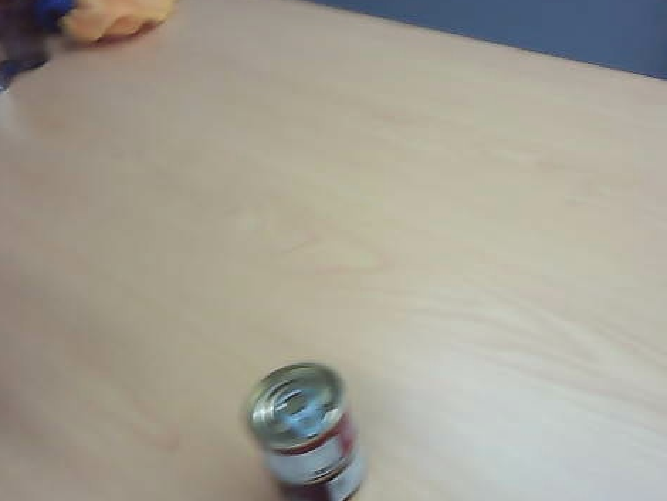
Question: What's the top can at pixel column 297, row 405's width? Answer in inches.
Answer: 2.1in

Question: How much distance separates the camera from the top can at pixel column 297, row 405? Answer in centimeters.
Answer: 34.4cm

